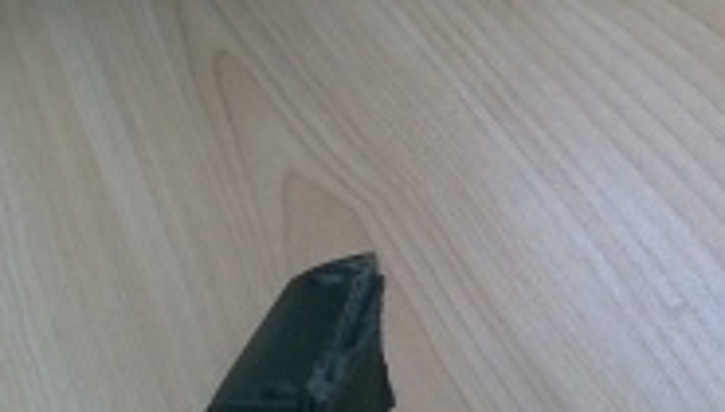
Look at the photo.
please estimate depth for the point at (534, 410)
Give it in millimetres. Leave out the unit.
178
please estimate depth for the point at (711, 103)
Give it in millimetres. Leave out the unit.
206
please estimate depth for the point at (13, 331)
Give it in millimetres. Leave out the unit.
240
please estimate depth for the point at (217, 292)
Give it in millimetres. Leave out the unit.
225
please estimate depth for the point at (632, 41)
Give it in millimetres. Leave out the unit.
225
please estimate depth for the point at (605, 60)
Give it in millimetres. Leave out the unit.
225
